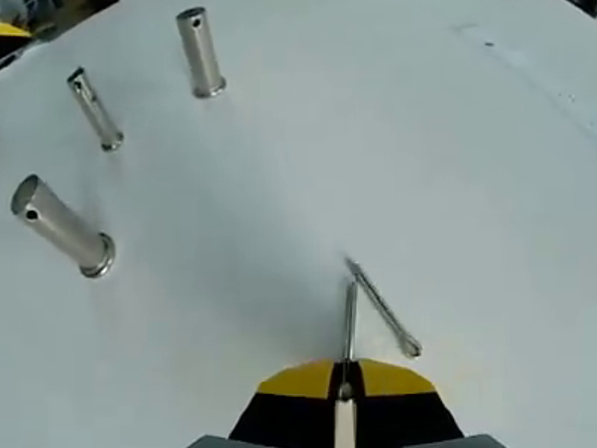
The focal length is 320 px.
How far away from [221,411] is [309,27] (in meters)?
0.298

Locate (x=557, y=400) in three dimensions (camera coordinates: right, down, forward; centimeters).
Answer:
(12.3, 8.8, 9.8)

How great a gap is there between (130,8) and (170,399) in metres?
0.507

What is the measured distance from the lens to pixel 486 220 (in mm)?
149

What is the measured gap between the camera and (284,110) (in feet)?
0.643

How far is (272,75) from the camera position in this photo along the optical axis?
0.216m

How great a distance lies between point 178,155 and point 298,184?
0.079m

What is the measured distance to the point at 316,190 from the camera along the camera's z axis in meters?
0.164

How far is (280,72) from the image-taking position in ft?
0.715

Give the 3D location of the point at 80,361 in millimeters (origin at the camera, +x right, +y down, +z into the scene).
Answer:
(-114, 70, 124)

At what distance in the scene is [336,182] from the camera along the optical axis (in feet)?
0.544

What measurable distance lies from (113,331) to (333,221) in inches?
4.88

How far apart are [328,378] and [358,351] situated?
3.3 cm

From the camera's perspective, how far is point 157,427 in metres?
0.110

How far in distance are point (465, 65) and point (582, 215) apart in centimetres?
15.8

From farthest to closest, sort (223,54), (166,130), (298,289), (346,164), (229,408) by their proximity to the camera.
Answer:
(223,54) > (166,130) > (346,164) > (298,289) > (229,408)

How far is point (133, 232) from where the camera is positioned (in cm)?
15.8

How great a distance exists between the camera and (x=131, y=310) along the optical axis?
13.7 centimetres

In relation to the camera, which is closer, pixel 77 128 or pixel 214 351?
pixel 214 351

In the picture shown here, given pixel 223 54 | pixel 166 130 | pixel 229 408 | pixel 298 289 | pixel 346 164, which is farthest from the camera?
pixel 223 54

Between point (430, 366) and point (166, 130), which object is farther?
point (166, 130)

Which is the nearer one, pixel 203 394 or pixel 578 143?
pixel 203 394

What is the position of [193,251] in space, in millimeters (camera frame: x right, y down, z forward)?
(-52, 14, 151)
